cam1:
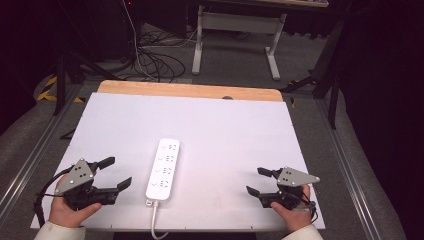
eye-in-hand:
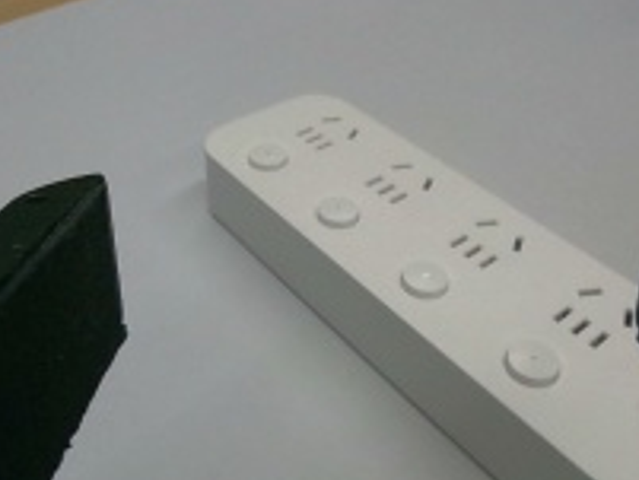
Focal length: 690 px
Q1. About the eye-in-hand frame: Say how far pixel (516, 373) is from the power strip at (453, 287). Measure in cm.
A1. 3.7

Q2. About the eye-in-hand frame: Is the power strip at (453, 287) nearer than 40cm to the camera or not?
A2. Yes.

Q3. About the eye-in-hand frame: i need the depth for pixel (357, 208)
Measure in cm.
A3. 24.1

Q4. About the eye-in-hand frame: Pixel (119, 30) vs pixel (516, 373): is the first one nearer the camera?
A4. No.

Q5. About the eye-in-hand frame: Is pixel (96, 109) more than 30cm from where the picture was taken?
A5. Yes.

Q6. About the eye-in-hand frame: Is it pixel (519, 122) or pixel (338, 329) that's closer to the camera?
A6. pixel (338, 329)

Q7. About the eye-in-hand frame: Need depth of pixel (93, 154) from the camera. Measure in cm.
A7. 32.7

